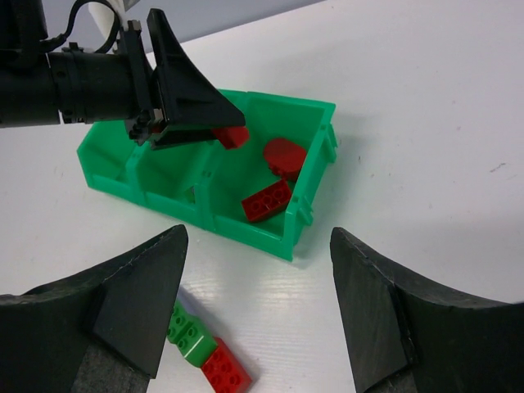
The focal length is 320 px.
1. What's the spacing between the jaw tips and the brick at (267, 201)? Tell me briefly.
The gap is 24.6 centimetres.
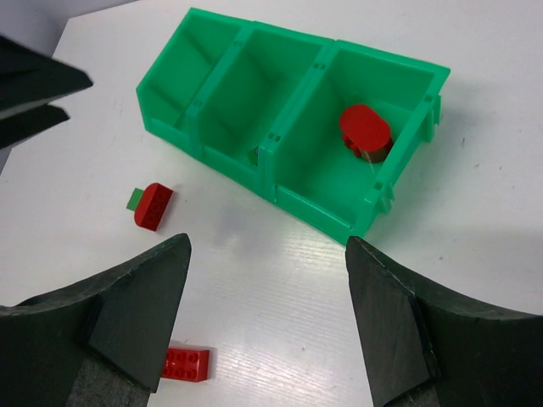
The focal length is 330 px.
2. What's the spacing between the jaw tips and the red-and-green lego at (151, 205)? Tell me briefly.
The gap is 33.4 centimetres.
